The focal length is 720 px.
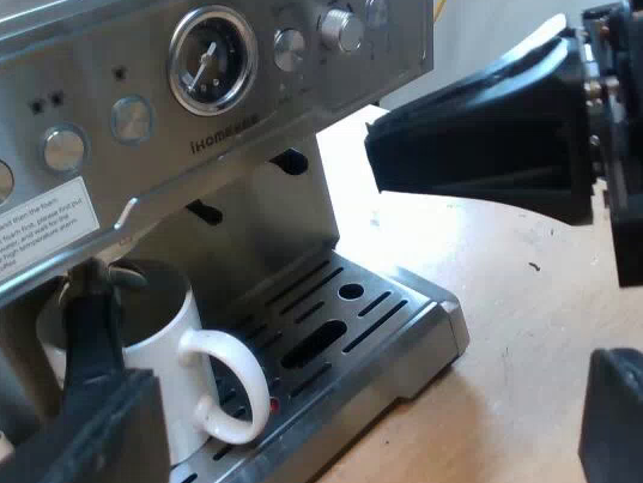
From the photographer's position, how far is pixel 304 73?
35.1cm

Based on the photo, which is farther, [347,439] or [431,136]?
[347,439]

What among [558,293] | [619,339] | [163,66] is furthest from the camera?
[558,293]

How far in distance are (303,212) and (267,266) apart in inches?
1.95

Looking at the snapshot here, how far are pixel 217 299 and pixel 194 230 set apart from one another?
62 millimetres

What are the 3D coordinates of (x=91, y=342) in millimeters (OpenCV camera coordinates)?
(-93, 41, 300)

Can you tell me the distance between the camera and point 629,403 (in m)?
0.101

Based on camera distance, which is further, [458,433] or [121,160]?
[458,433]

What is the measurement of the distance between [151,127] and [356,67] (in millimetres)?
123

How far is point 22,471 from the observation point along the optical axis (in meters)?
0.085

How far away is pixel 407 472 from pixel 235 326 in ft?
0.506

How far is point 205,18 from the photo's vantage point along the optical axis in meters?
0.299

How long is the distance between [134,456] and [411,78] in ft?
1.110

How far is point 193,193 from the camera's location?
327mm

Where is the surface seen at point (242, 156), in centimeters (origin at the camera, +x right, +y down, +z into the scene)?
(-3.7, -4.0, 34.0)

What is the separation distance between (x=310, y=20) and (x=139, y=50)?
0.092 meters

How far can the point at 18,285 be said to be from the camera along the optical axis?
28.2 centimetres

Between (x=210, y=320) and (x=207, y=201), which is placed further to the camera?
(x=210, y=320)

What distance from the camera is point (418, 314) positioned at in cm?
50.5

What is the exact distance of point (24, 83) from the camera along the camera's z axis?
10.10 inches

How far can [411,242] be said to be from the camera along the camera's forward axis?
671 millimetres

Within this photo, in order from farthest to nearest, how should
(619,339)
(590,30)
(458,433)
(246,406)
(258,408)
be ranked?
(619,339) → (458,433) → (246,406) → (258,408) → (590,30)

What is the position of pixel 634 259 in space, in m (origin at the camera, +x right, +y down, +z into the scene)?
(0.073, 0.004, 0.167)
